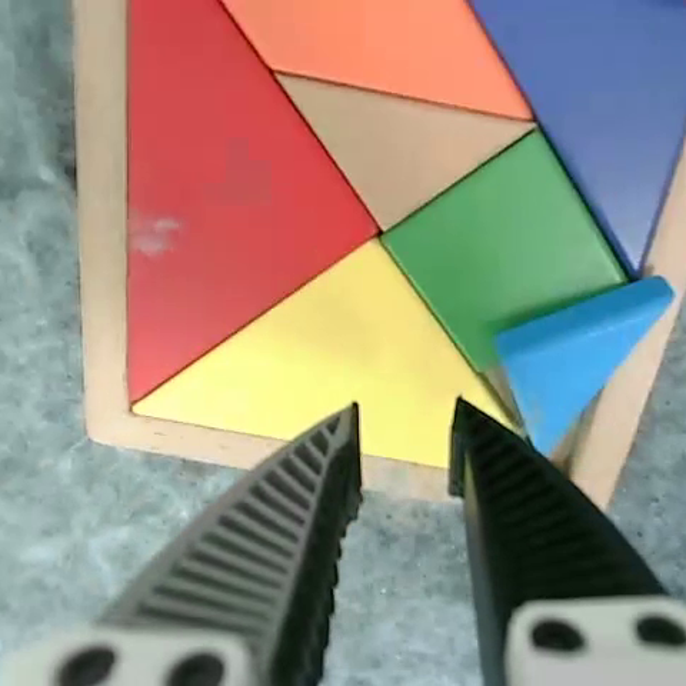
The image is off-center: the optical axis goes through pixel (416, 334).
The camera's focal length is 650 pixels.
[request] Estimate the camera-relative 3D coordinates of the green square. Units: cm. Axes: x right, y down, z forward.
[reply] (1.7, -1.6, 12.2)
